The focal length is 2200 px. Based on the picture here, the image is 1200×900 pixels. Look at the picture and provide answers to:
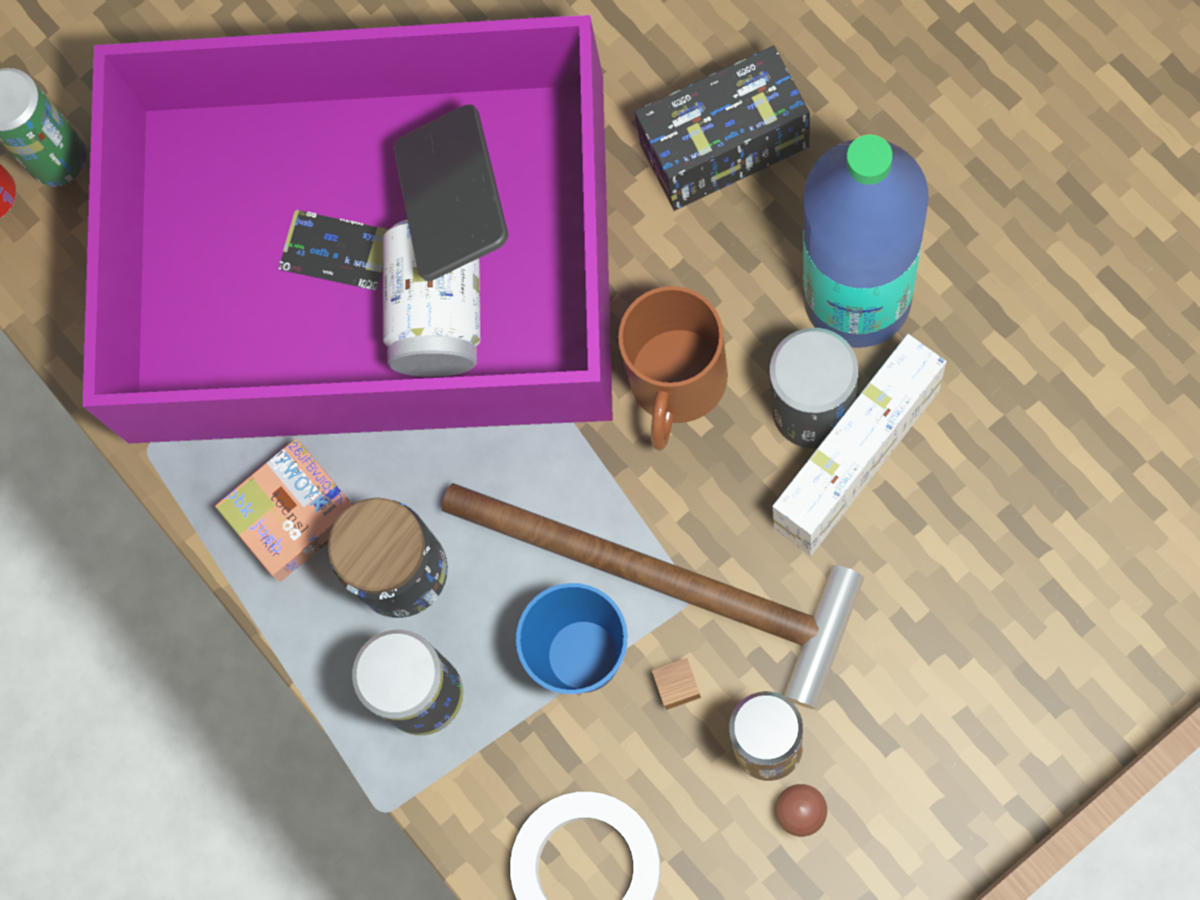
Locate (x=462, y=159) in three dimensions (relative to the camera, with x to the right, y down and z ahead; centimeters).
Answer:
(-10.9, -23.1, 175.4)

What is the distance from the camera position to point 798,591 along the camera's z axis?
173.5 cm

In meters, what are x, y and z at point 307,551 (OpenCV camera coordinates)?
(-0.233, 0.081, 1.758)

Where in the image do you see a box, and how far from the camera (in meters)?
[724,127], 1.751 meters

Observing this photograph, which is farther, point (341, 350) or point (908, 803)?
point (341, 350)

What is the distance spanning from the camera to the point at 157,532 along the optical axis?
252.5 cm

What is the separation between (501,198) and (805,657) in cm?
46.0

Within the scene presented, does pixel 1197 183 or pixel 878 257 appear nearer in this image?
pixel 878 257

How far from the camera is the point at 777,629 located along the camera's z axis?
170.7 cm

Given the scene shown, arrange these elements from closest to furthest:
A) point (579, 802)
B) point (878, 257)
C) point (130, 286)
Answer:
point (878, 257) < point (579, 802) < point (130, 286)

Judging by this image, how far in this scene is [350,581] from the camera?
165.2 centimetres

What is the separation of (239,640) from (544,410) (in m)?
0.86

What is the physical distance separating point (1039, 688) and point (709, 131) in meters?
0.51

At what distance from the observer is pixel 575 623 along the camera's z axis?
5.710ft

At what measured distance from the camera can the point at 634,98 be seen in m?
1.85

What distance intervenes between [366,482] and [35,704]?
87.3 cm

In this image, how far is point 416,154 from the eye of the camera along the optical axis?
1.78 meters

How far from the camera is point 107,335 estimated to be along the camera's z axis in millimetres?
1739
